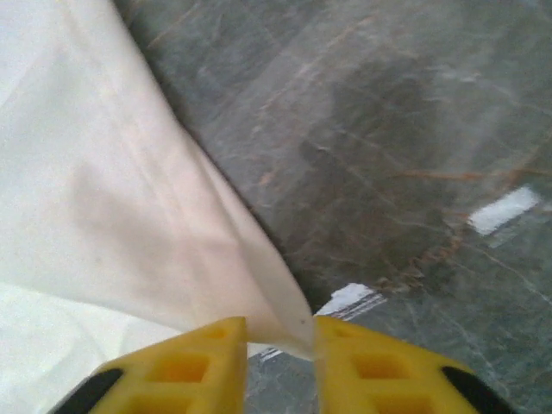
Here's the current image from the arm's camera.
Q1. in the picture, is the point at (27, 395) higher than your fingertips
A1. no

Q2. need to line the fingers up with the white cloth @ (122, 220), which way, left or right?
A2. left

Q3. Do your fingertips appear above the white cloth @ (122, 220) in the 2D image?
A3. no

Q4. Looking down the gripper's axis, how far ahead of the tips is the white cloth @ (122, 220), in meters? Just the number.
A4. 0.040

